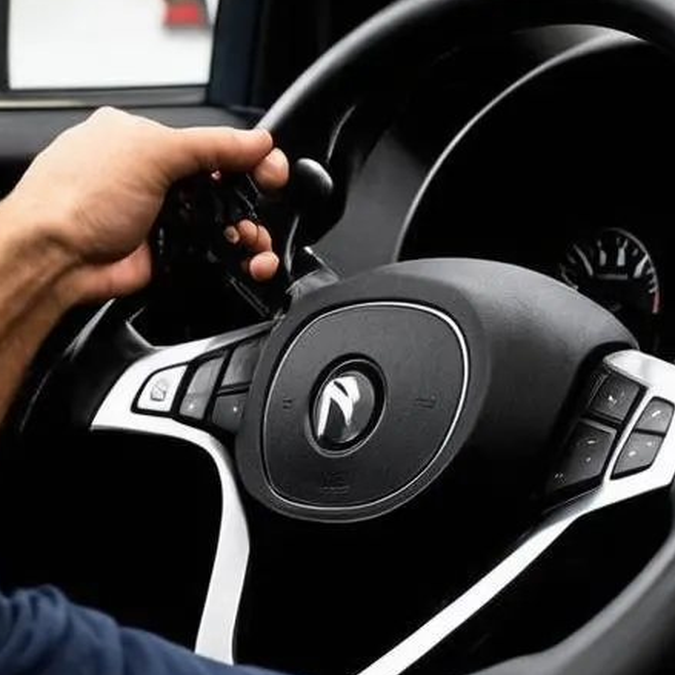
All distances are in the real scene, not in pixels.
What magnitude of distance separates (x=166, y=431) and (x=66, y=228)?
5.9 inches

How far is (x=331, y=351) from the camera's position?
1246mm

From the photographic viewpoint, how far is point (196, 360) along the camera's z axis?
1.34 meters

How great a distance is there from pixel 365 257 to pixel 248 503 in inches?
16.4

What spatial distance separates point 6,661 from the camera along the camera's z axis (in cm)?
76

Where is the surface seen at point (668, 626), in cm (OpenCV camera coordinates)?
(16, 14, 99)

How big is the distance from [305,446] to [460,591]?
133 mm

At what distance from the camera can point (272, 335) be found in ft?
4.22

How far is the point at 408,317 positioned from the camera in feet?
4.04

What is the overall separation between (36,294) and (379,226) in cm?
40

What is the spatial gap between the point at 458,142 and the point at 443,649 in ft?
2.04

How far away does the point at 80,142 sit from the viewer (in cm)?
132

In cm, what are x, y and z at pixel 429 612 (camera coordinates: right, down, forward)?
(6, 16, 119)

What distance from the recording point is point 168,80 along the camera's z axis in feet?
7.66

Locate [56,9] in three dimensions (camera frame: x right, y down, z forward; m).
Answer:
(-0.31, -0.36, 2.22)

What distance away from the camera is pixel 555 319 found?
47.6 inches

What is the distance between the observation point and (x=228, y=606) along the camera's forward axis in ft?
4.03

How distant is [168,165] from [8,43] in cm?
89
